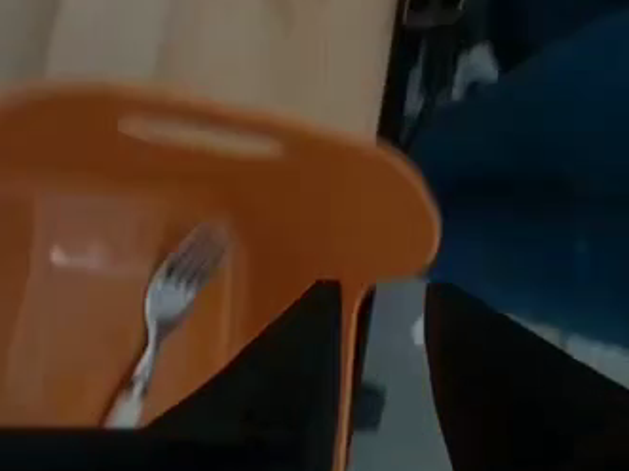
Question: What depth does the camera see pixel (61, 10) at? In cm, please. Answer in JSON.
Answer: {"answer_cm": 26.7}

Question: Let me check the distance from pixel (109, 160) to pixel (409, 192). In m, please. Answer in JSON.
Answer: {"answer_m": 0.125}

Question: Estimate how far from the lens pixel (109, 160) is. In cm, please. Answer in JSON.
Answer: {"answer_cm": 25.8}

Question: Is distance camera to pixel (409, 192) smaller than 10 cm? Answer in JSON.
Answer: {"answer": false}

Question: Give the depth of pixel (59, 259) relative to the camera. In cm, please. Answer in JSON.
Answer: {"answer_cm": 27.3}

